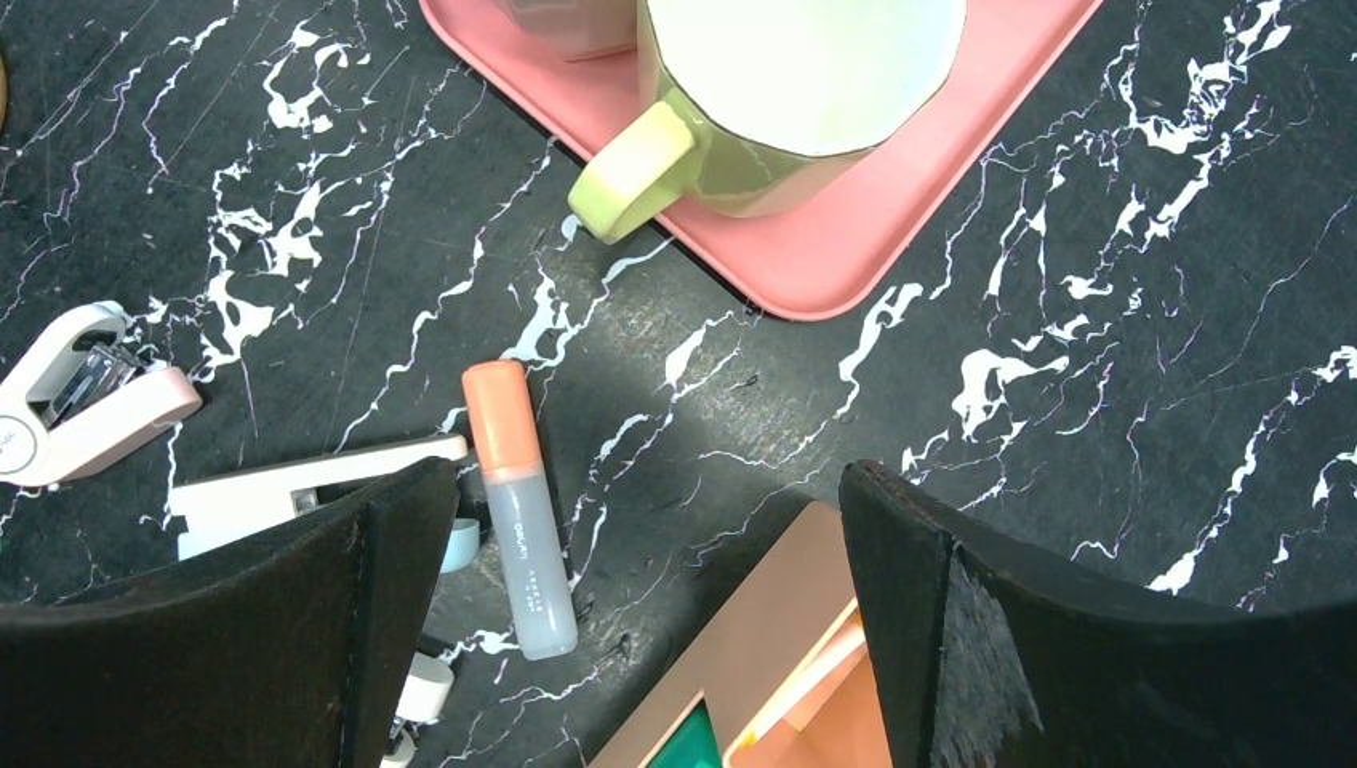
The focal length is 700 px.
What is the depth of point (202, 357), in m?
0.269
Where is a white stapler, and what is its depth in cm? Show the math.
Pixel: (87, 404)
Endpoints: (37, 338), (114, 461)
Apparent span = sqrt((114 - 37)^2 + (461 - 338)^2) = 145 px
True span: about 4.9 cm
Distance = focal length * true span / apparent span = 700 * 4.9 / 145 = 23.7 cm
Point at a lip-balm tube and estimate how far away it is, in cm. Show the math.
Pixel: (492, 380)
Endpoints: (490, 362), (550, 657)
Apparent span = sqrt((550 - 490)^2 + (657 - 362)^2) = 301 px
True span: about 11.7 cm
Distance = focal length * true span / apparent span = 700 * 11.7 / 301 = 27.2 cm
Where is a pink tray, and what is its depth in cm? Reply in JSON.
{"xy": [807, 256], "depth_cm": 28.5}
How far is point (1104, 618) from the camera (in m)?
0.062
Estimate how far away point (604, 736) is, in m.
0.287
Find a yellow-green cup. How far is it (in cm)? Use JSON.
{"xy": [784, 80], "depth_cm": 17.4}
